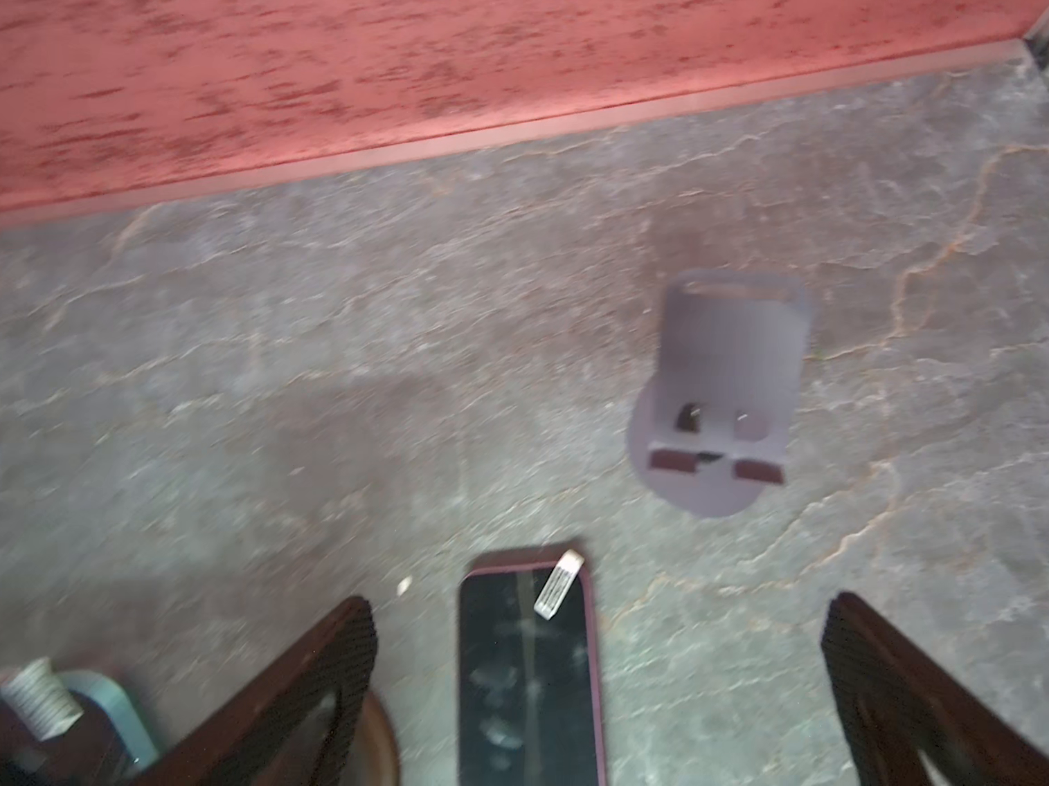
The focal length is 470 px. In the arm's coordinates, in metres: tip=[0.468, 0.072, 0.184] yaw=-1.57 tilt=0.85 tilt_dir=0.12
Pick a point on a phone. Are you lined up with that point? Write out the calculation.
Phone: pixel (528, 672)
Where the gripper would land, going straight down: (630, 580)
Error right in the picture ≈ -0.051 m
Error up in the picture ≈ -0.039 m
Picture right, in the arm's axes = (cos(yaw), sin(yaw)) = (cos(-1.57), sin(-1.57)) = (0.001, -1.000)
Picture up, in the arm's axes = (-sin(yaw), cos(yaw)) = (1.000, 0.001)
Move = error right · picture right + error up · picture up = -0.051 · (0.001, -1.000) + (-0.039) · (1.000, 0.001) = (-0.039, 0.051) m
Goal = tip + move = (0.468, 0.072) + (-0.039, 0.051) = (0.429, 0.123) m
Distance to move = √((-0.039)² + 0.051²) = 0.064 m
Lined up (within 0.02 m)? 0.064 ≥ 0.02, so no
